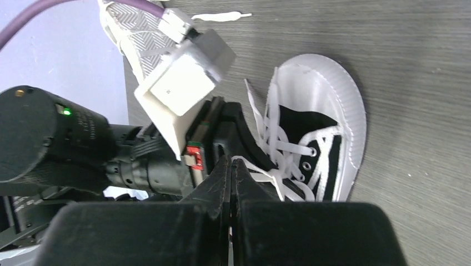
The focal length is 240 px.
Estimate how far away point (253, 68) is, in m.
0.302
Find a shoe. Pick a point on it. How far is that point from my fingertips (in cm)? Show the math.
Where the fingertips would meet: pixel (231, 161), depth ≈ 14.9 cm
Shoe: pixel (311, 126), depth ≈ 21.5 cm
Forward = object depth - fingertip depth = 21.5 - 14.9 = 6.6 cm
Right of the fingertips ≈ 7.0 cm
Down from the fingertips ≈ -2.4 cm
Total distance = sqrt(forward^2 + right^2 + down^2) = sqrt(6.6^2 + 7.0^2 + (-2.4)^2) = 9.9 cm
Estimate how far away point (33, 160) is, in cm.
12.7
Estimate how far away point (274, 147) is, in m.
0.238
